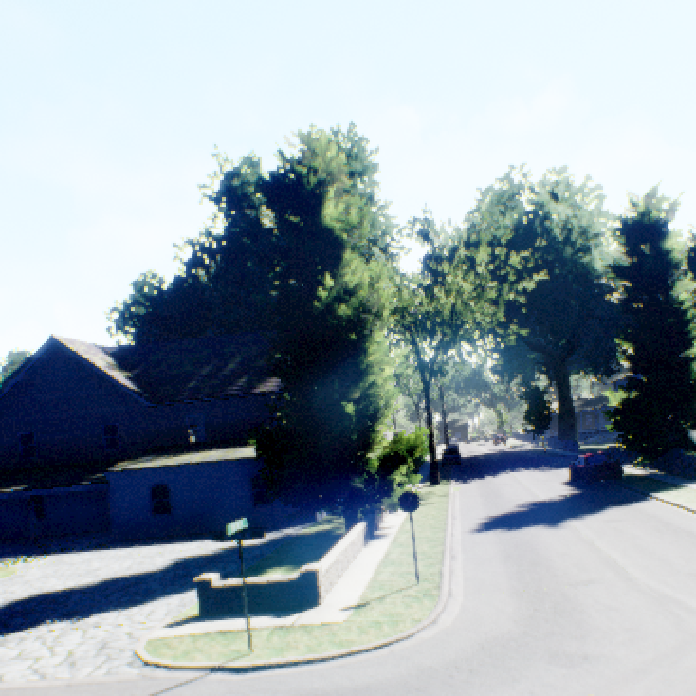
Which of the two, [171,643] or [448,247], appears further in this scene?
[448,247]

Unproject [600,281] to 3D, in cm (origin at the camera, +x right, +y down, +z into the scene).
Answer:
(2562, -644, 6045)

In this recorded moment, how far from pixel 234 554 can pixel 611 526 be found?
13678mm

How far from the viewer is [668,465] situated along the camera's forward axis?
31.7m

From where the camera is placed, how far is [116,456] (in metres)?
36.3

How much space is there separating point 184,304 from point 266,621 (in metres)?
42.2

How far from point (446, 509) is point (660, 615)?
57.5ft

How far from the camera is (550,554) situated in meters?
16.0

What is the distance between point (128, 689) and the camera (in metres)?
10.1

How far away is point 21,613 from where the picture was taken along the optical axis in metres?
16.9

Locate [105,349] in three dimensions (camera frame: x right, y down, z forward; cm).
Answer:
(-1524, 57, 4162)

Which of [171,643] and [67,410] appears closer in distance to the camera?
[171,643]

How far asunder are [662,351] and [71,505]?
34626 mm

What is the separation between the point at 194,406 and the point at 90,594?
17.9 m

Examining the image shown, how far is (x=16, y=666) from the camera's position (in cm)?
1211

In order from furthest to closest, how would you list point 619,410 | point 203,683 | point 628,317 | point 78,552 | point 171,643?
1. point 628,317
2. point 619,410
3. point 78,552
4. point 171,643
5. point 203,683

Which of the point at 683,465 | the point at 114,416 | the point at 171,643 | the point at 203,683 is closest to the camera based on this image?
the point at 203,683

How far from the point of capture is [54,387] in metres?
37.5

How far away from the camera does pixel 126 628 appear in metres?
14.0

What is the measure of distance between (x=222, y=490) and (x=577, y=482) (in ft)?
64.2

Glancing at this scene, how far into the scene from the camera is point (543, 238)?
6283 centimetres

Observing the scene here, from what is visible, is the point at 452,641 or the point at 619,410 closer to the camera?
the point at 452,641

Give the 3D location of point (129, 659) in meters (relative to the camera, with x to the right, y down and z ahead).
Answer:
(-4.23, 6.11, 11.63)
